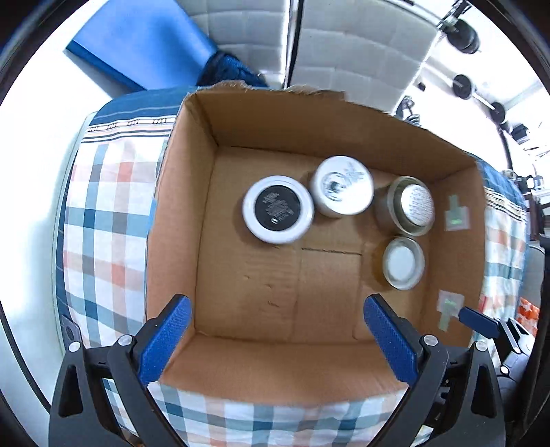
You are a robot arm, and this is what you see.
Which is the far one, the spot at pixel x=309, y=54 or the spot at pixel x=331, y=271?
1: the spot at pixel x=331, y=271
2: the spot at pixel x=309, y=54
2
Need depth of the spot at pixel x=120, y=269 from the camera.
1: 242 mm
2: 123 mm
1
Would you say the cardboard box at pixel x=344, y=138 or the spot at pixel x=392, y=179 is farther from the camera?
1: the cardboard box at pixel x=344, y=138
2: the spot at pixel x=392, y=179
2
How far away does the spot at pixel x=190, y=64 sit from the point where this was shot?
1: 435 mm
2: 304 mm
1
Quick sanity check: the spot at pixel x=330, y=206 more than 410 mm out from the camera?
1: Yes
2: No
2
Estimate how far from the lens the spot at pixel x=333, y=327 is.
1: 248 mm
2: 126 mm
1
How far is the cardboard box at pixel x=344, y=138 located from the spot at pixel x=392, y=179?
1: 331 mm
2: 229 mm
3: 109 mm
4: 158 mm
3
